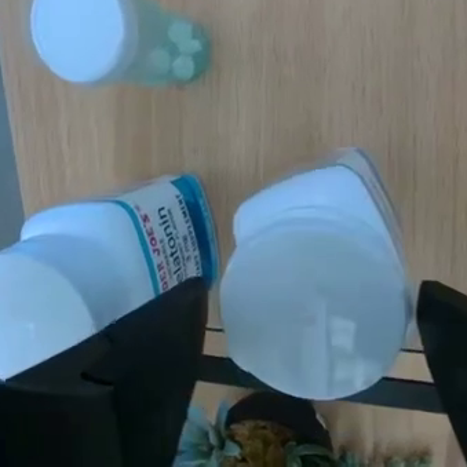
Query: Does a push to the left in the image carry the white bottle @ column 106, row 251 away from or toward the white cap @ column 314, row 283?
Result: Away from
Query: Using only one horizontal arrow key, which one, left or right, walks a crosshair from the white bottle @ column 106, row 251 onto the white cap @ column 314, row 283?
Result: Right
